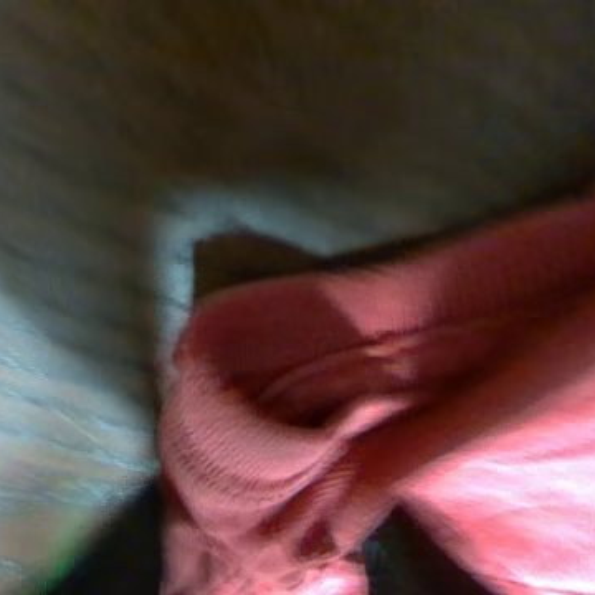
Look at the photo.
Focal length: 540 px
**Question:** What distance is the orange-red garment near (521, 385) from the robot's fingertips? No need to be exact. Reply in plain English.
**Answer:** The distance separating the orange-red garment from the fingertips is 0.05 meters.

